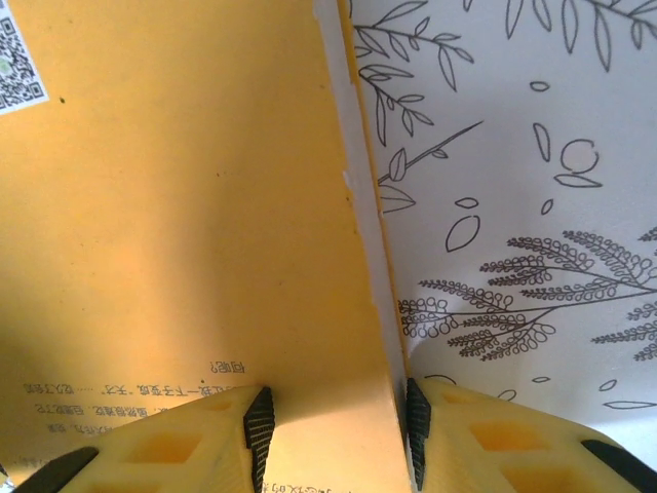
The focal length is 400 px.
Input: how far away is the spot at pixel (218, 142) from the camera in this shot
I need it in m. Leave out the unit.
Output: 0.070
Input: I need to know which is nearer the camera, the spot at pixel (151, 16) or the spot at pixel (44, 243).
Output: spot at pixel (151, 16)
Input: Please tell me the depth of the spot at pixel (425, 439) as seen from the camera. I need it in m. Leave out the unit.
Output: 0.078
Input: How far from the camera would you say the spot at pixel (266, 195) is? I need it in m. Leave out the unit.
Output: 0.072
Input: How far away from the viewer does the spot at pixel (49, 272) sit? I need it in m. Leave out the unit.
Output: 0.089
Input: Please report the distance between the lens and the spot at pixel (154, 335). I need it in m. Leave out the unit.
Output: 0.089
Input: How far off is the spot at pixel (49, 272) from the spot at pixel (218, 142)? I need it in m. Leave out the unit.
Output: 0.053
